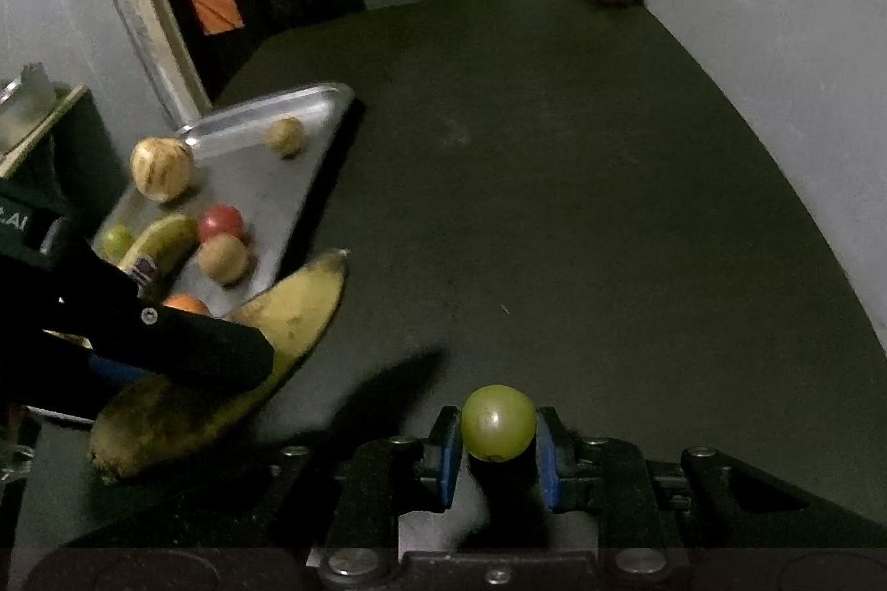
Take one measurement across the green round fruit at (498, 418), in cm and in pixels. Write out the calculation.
True size ≈ 2.4 cm
Edges: (498, 384), (498, 461)
Apparent size = 461 − 384 = 77 px
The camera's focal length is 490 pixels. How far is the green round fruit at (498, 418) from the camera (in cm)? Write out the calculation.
Depth = focal length × true size ÷ apparent size = 490 × 2.4 ÷ 77 = 15.3 cm
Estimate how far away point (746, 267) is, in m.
0.23
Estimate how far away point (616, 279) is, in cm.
22.8
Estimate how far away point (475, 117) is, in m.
0.33
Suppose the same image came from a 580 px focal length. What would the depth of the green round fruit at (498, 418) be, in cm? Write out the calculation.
Depth = focal length × true size ÷ apparent size = 580 × 2.4 ÷ 77 = 18.1 cm
